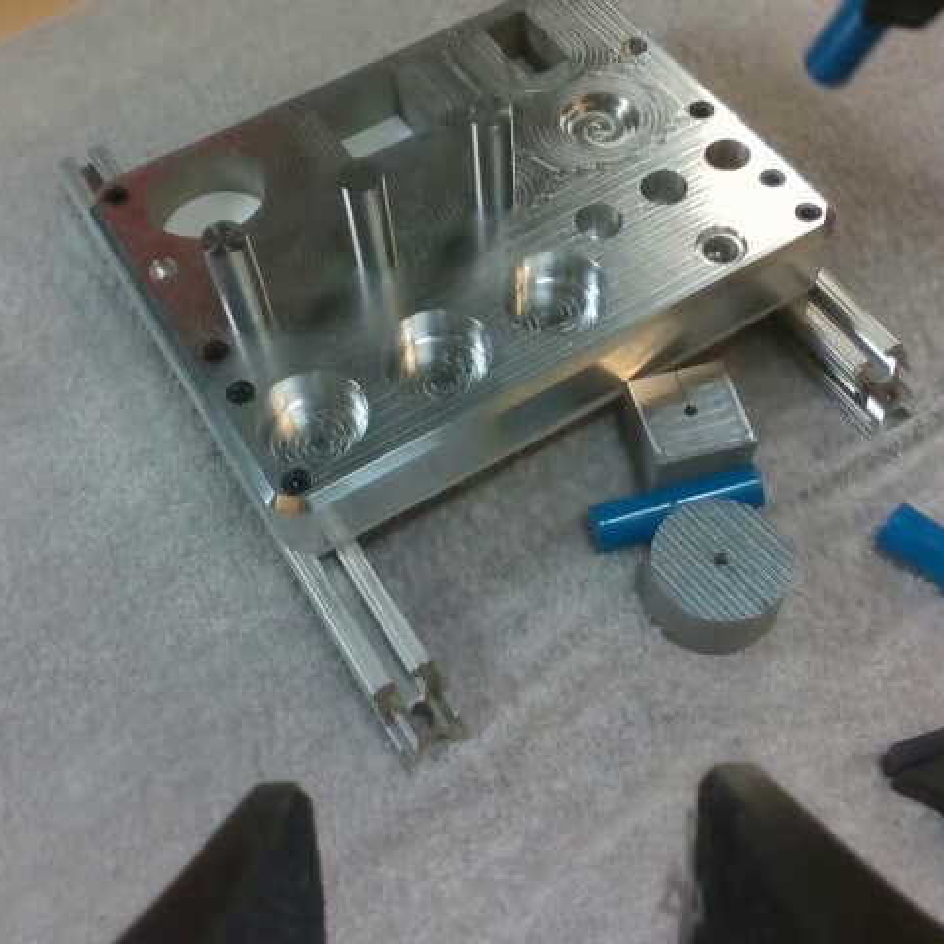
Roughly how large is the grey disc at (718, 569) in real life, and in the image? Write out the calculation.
Actual size ≈ 5.5 cm
Opposite edges: (691, 650), (740, 504)
Size in the image = √((740 − 691)² + (650 − 504)²) = 154 px
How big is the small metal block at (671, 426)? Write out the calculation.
Actual size ≈ 4.3 cm
Opposite edges: (629, 437), (742, 409)
Size in the image = √((742 − 629)² + (437 − 409)²) = 116 px
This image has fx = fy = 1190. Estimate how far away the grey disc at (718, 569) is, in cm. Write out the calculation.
Distance = focal length × actual size / size in the image = 1190 × 5.5 / 154 = 42.5 cm
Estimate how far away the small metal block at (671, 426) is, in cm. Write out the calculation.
Distance = focal length × actual size / size in the image = 1190 × 4.3 / 116 = 44.1 cm
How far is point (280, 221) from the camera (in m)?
0.48
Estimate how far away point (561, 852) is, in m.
0.40
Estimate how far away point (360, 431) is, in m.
0.43
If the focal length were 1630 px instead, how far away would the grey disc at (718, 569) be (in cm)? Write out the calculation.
Distance = focal length × actual size / size in the image = 1630 × 5.5 / 154 = 58.2 cm
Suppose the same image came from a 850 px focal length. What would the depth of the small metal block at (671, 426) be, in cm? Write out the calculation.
Distance = focal length × actual size / size in the image = 850 × 4.3 / 116 = 31.5 cm
